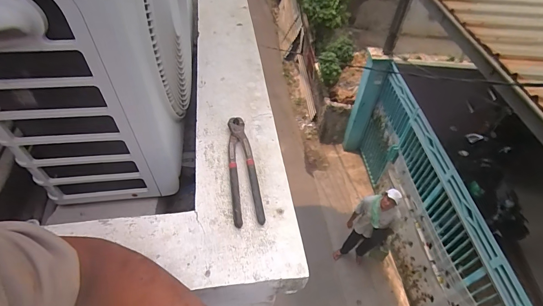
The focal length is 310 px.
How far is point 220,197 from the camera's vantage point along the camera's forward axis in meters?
0.504

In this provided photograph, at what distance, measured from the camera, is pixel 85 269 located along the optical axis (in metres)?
0.346

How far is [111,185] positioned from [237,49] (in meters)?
0.443

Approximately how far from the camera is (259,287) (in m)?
0.435

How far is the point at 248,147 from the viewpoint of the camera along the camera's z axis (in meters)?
0.560

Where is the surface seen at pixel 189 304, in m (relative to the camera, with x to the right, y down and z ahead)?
(-0.092, 0.170, 0.349)

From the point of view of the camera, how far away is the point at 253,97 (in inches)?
26.81

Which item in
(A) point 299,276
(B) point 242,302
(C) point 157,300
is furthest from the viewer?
(B) point 242,302

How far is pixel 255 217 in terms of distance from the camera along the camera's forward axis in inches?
19.09

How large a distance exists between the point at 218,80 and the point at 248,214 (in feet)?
1.159

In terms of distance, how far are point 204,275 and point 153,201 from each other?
0.248 metres

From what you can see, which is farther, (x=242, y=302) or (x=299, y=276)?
(x=242, y=302)

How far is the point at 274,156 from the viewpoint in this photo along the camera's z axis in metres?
0.575

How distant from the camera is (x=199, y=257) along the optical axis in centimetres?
43.8

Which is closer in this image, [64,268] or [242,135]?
[64,268]

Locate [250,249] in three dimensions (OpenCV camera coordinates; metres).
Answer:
(-0.030, 0.140, 0.452)

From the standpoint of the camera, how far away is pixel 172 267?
0.427 metres

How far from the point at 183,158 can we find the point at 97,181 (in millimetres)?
185

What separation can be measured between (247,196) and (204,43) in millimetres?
485

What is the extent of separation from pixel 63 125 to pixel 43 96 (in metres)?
0.052

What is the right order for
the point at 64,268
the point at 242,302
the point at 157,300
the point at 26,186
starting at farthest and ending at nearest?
the point at 26,186 > the point at 242,302 > the point at 157,300 > the point at 64,268

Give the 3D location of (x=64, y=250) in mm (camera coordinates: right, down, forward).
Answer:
(-189, 89, 284)

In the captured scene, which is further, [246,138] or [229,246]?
[246,138]
